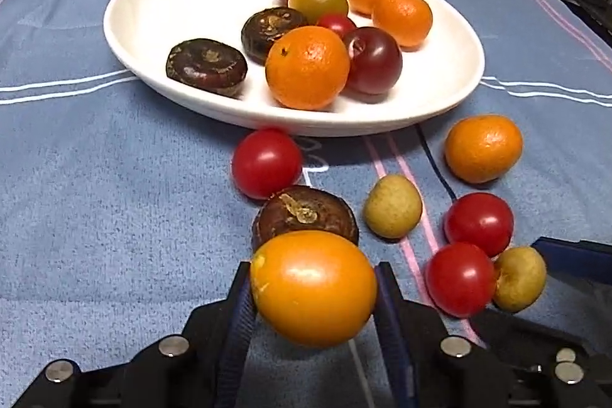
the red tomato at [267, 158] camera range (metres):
0.156
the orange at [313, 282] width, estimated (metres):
0.035
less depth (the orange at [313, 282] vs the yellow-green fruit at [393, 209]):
orange
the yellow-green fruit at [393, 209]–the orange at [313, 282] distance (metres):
0.069
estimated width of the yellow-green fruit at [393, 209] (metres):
0.024
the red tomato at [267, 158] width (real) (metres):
0.030
